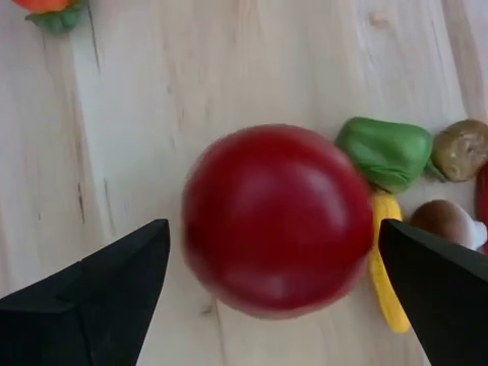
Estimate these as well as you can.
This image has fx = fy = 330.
A horizontal line sweeps down the photo from the top edge. Which of the big red tomato located at (273, 220) or the green pepper located at (386, 150) does it touch first?
the green pepper
If a robot told to pick up whichever of the big red tomato located at (273, 220) or the green pepper located at (386, 150) is on the right grabbed the wrong one, which did it grab?
the big red tomato
If the mushroom located at (445, 220) were nudged slightly to the left in the image, would the gap between it and the big red tomato located at (273, 220) in the photo shrink?
yes
Suppose the green pepper located at (386, 150) gets nudged to the left in the picture; would it end up more centred?
yes
Trimming the image upward from its lower edge, which of the big red tomato located at (273, 220) or the green pepper located at (386, 150) is the last to be trimmed off?
the green pepper
